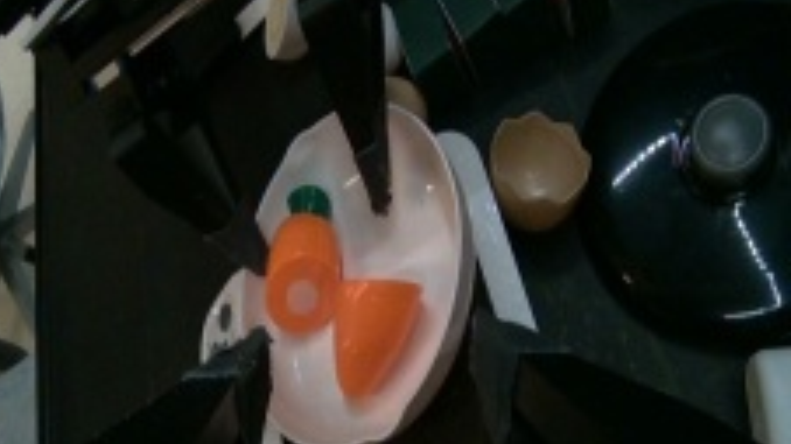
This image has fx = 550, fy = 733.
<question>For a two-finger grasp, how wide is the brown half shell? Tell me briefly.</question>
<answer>The true width of the brown half shell is 3.6cm.</answer>
